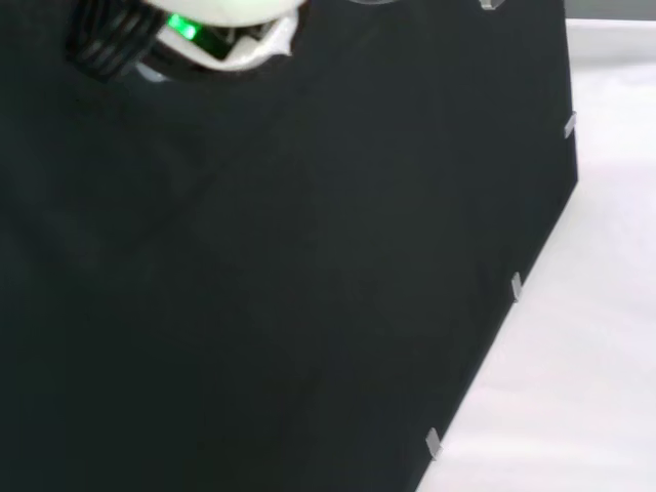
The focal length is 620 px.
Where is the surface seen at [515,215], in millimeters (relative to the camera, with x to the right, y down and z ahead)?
(246, -42, 839)

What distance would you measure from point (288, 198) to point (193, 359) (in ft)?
0.442

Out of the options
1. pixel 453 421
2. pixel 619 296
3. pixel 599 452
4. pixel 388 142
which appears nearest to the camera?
pixel 388 142

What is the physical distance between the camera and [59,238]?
325 mm

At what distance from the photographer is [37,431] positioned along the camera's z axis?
33.4 cm

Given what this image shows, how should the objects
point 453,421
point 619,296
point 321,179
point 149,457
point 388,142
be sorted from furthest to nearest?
point 619,296
point 453,421
point 388,142
point 321,179
point 149,457

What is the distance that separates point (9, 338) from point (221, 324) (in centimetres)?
14.4

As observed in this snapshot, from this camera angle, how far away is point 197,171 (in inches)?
15.37

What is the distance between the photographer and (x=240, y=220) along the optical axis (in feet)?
1.404

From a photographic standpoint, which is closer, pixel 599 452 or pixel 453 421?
pixel 599 452

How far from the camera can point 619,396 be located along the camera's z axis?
0.739m

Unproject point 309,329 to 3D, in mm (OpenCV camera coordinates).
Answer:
(-18, 68, 512)

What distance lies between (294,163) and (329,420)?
9.40 inches

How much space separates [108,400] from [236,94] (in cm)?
20.4

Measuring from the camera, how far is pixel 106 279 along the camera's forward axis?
0.351 meters

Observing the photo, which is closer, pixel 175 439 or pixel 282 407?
pixel 175 439

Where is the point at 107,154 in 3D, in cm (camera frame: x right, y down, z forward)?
(-12.0, -5.0, 33.9)

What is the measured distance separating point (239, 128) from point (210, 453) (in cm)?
22.7

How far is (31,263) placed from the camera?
316 mm

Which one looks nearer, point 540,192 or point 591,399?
point 591,399

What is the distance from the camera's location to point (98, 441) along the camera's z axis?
36.6 centimetres

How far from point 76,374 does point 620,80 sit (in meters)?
1.148

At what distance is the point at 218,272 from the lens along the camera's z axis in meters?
0.419
